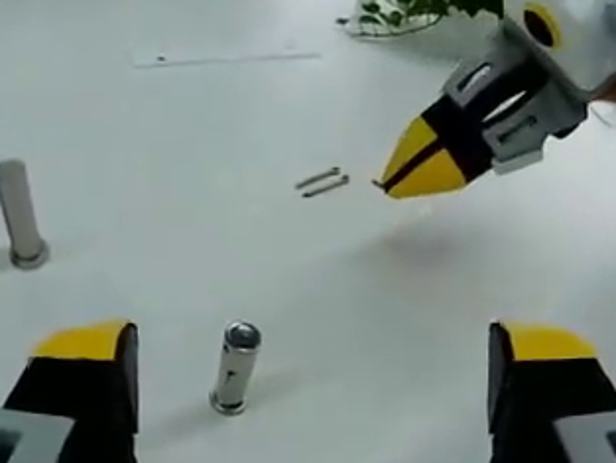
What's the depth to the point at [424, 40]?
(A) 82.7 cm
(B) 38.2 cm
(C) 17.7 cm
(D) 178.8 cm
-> (A)
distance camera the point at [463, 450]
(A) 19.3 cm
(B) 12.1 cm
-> (A)
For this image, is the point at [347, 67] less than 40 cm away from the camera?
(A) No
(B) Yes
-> (A)
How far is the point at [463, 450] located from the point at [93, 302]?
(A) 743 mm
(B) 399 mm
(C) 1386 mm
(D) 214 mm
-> (D)
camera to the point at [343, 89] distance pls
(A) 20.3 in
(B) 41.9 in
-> (A)
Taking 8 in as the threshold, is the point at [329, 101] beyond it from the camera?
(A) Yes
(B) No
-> (A)
